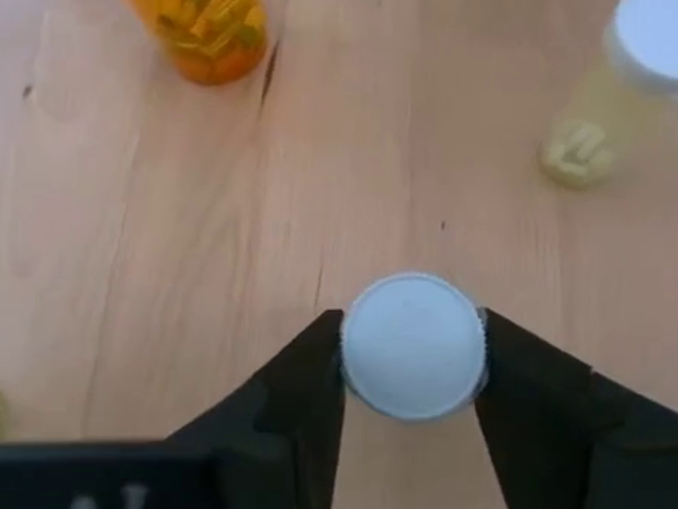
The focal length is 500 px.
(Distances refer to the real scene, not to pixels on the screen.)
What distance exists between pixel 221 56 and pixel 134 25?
4.8 centimetres

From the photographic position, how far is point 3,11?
0.643 feet

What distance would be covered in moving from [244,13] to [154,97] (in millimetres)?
46

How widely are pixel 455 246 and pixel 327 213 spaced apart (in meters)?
0.04

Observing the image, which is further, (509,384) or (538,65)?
(538,65)

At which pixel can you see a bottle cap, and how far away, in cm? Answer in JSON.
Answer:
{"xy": [412, 346], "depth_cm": 8.8}

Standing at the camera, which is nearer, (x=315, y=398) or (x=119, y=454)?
(x=119, y=454)

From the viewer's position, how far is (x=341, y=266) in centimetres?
15.6

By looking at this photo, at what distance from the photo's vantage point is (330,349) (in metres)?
0.09

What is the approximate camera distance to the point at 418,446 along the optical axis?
14.0cm

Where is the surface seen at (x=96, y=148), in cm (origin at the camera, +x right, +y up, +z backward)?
(-8.3, 3.6, -17.5)

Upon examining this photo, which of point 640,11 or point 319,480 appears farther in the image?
point 640,11

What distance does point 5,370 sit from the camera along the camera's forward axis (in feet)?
0.51

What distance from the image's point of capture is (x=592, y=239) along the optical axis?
152 millimetres

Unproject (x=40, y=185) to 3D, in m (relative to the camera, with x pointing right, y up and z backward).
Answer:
(-0.100, 0.023, -0.173)

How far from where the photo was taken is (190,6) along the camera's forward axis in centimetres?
14.9

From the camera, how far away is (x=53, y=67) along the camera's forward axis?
7.35 inches

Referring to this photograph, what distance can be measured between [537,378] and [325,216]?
0.10 metres
